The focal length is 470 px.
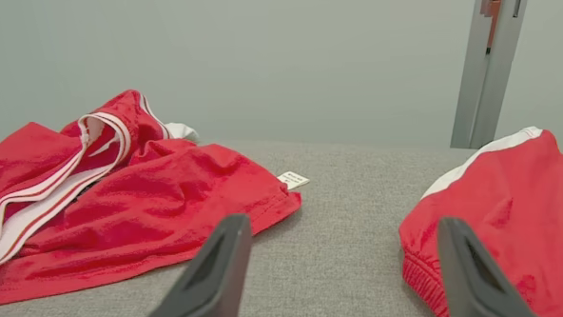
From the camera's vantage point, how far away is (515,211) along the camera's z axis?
33.2 cm

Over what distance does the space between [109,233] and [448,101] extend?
24.36 inches

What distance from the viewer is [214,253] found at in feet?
0.306

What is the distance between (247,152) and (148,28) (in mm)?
405

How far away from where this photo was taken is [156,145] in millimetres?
384

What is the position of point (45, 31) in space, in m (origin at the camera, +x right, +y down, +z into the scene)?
(-0.383, -0.206, 0.818)

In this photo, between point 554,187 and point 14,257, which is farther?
point 554,187

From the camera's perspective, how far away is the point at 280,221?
1.145ft

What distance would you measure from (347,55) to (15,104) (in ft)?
1.948

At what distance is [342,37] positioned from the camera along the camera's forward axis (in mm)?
755

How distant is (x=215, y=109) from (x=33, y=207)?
0.501m

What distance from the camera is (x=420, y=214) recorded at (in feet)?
1.024

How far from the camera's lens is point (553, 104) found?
75.1cm

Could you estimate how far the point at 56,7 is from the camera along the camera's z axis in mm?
798

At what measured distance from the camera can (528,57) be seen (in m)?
0.727

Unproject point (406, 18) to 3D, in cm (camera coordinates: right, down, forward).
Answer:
(19.7, -21.8, 72.9)

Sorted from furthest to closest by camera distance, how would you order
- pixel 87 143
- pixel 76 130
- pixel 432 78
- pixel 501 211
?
pixel 432 78 → pixel 76 130 → pixel 87 143 → pixel 501 211

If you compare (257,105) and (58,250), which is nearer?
(58,250)

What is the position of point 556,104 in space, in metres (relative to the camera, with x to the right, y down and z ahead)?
(0.467, -0.094, 0.750)

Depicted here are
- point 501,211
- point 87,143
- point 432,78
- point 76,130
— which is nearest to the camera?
point 501,211

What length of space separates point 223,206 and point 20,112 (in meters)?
0.698

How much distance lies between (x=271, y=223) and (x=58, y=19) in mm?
649

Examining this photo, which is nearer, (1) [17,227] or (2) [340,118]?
(1) [17,227]
